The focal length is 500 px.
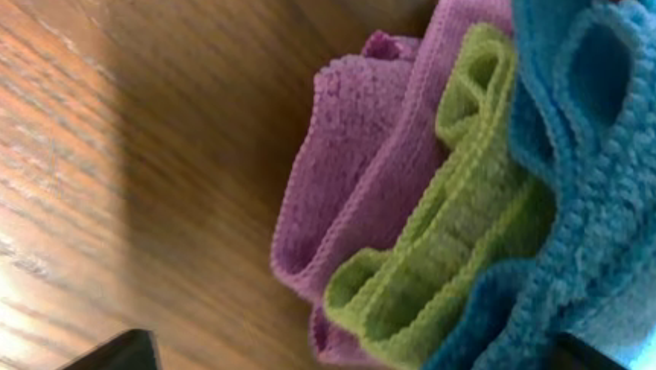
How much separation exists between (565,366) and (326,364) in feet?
0.35

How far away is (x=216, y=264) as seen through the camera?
0.15 m

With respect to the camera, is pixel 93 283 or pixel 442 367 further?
pixel 93 283

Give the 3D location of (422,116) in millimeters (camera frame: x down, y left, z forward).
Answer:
(-20, -27, 141)

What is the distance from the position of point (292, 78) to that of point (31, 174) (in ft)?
0.25

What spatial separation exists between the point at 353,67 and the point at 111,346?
92 mm

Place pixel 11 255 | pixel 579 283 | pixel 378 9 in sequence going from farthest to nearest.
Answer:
pixel 378 9 → pixel 11 255 → pixel 579 283

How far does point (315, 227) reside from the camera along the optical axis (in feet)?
0.47

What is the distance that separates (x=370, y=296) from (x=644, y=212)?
6.6 centimetres

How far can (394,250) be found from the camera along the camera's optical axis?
0.13 m

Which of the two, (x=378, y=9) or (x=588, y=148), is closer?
(x=588, y=148)

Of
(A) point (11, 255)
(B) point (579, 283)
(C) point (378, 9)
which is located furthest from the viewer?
(C) point (378, 9)

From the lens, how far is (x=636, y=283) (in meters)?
0.09

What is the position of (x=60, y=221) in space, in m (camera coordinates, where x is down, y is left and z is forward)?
(0.010, 0.072, 0.134)

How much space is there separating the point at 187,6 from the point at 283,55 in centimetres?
3.0

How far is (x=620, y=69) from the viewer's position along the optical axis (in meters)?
0.09

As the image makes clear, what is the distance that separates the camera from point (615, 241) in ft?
0.28

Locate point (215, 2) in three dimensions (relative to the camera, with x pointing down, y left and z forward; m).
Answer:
(-0.052, 0.032, 0.140)

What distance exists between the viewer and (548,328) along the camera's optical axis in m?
0.09

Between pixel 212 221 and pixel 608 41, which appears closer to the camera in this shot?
pixel 608 41

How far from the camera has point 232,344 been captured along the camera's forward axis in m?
0.16

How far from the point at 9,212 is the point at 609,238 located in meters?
0.14

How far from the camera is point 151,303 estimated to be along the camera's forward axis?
0.15 metres
